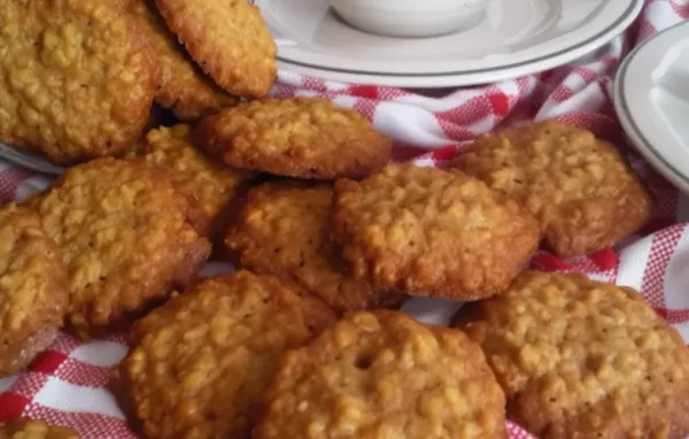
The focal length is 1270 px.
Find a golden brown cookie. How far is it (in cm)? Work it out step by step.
Location: (432, 233)
Edges: (333, 215), (533, 249)
Size in the image = sqrt((533 - 333)^2 + (249 - 215)^2) = 203 px
Actual size: about 6.7 cm
Depth = focal length * actual size / size in the image = 1270 * 6.7 / 203 = 41.9 cm
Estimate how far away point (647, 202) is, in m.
0.46
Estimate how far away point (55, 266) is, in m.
0.41
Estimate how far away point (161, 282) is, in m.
0.42
